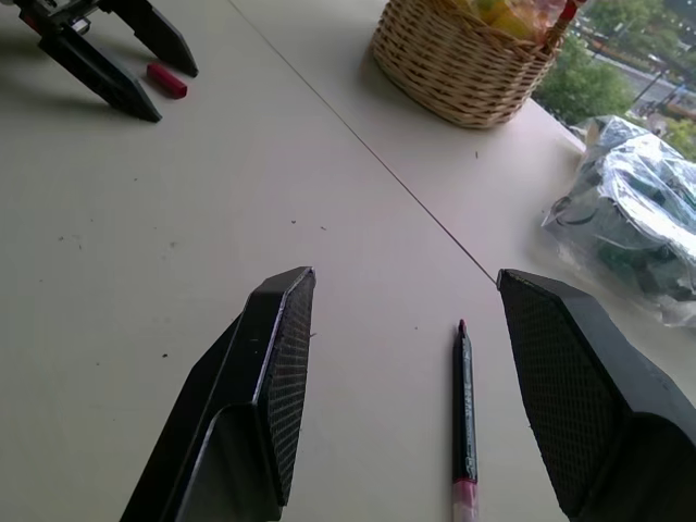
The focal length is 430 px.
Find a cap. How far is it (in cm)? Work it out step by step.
Pixel: (166, 79)
Opposite edges: (148, 64), (184, 96)
Span in pixels = √((184 − 148)² + (96 − 64)²) = 48 px
Physical span ≈ 3.8 cm
Distance from the camera = focal length × physical span / span in pixels = 430 × 3.8 / 48 = 34.0 cm
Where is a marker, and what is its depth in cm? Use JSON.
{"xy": [464, 413], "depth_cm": 25.0}
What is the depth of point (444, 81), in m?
0.45
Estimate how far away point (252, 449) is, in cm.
6.3
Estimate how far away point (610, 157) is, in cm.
40.4
